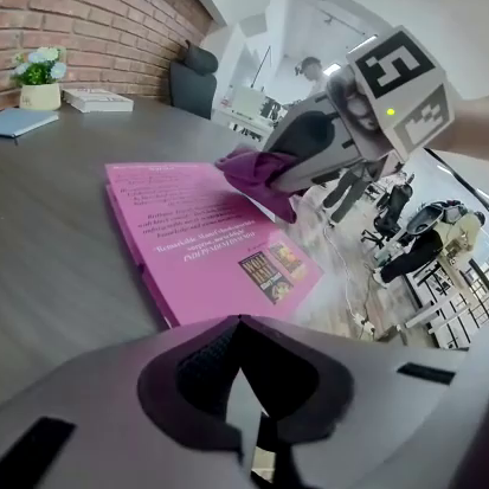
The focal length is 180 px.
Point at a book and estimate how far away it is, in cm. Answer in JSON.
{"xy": [210, 255], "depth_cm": 14.6}
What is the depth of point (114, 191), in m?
0.155
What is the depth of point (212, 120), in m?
1.509
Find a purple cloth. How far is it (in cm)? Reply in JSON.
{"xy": [246, 168], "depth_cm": 17.1}
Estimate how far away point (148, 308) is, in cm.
12.3
